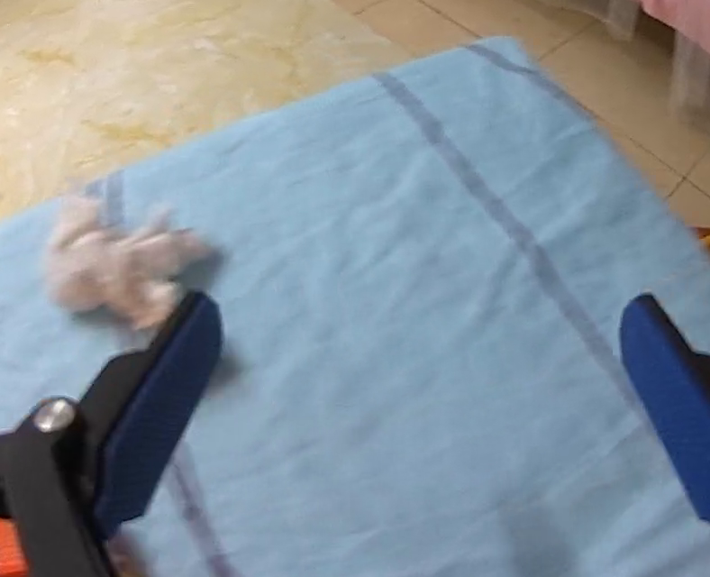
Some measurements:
Prompt: Depth estimate for pixel <268, 141>, please. Answer in a sentence.
Response: I'd estimate 26.6 centimetres.

Prompt: Check if pixel <451, 292> is closer to camera than pixel <607, 452>. (yes/no)
Response: no

Prompt: depth check: pixel <330, 232> vs pixel <380, 572>, which is farther
Tell me briefly.
Response: Pixel <330, 232>.

Prompt: Compute the depth of pixel <74, 295> in camera coordinates. Tell me briefly.
Response: Close to 21.5 centimetres.

Prompt: Looking at this photo, what's the depth of pixel <67, 52>? Tell me briefly.
Response: 152.6 centimetres, roughly.

